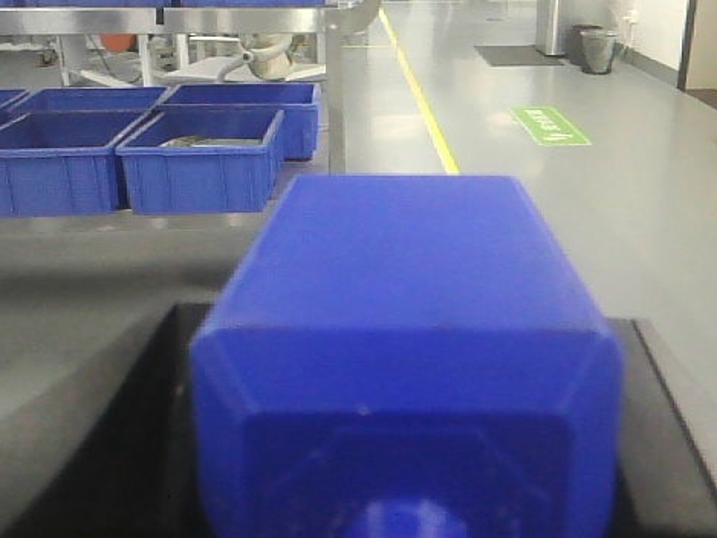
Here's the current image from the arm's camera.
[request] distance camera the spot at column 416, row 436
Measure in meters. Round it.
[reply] 0.07
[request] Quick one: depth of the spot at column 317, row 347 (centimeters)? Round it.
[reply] 8
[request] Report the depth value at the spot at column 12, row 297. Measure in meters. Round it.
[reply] 2.22
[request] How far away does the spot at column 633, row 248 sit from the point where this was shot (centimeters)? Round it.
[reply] 267
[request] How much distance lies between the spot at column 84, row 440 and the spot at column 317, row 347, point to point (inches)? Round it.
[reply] 1
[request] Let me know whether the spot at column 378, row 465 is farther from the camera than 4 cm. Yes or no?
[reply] Yes.
